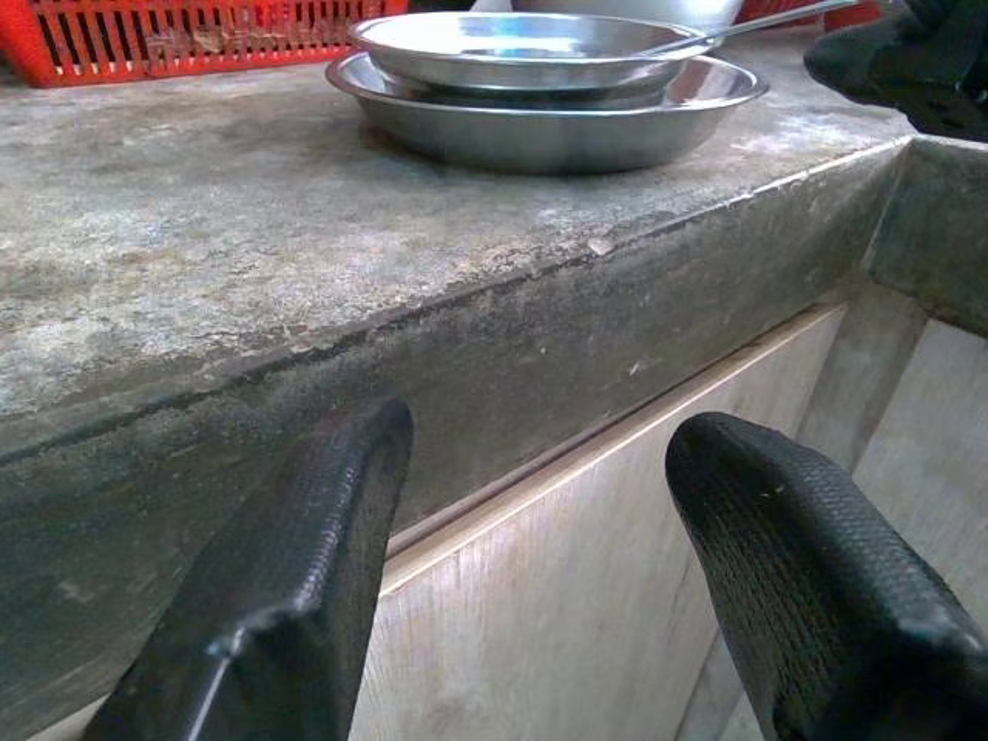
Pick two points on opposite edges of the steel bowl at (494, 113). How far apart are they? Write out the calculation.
True size ≈ 14.1 cm
Opposite edges: (364, 112), (722, 117)
Size in the image = √((722 − 364)² + (117 − 112)²) = 358 px
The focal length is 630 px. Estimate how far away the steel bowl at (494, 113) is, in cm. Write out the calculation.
Distance = focal length × true size / size in the image = 630 × 14.1 / 358 = 24.8 cm
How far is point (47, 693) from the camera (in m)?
0.140
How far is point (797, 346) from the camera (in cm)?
33.6
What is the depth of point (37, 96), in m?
0.345
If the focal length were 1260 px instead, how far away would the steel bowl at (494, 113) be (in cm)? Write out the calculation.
Distance = focal length × true size / size in the image = 1260 × 14.1 / 358 = 49.6 cm
